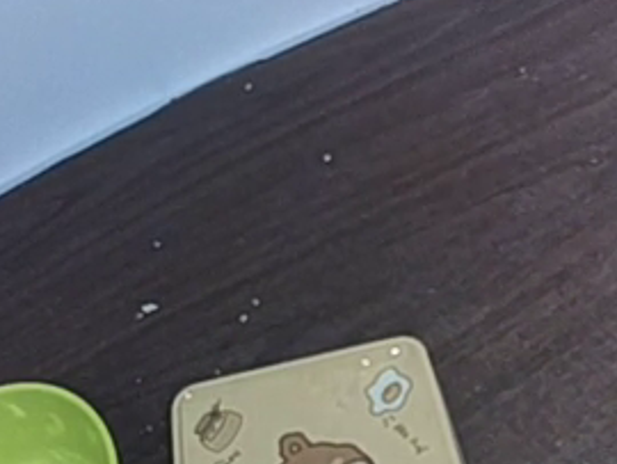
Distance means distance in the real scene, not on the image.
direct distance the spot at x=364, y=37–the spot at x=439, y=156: 0.156 m
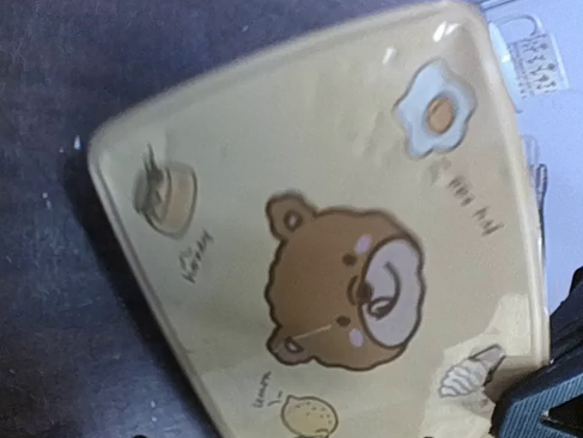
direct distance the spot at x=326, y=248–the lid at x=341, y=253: 0.004 m
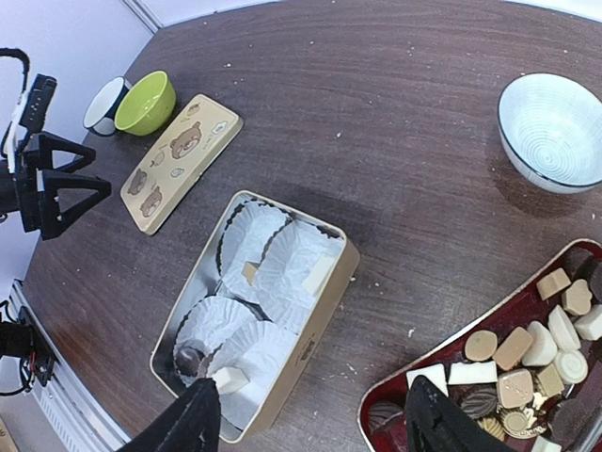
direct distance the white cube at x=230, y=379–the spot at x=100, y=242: 0.319 m
